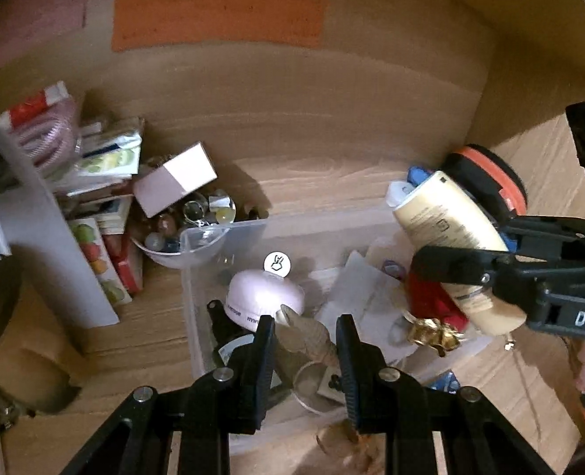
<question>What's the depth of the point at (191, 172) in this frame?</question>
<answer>209 mm.</answer>
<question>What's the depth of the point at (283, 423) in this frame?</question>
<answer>160 mm.</answer>
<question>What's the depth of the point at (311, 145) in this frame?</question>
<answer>316 mm.</answer>
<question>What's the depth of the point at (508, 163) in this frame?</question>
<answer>322 mm.</answer>
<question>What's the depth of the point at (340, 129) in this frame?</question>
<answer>315 mm.</answer>
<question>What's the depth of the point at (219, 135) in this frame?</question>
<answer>266 mm.</answer>
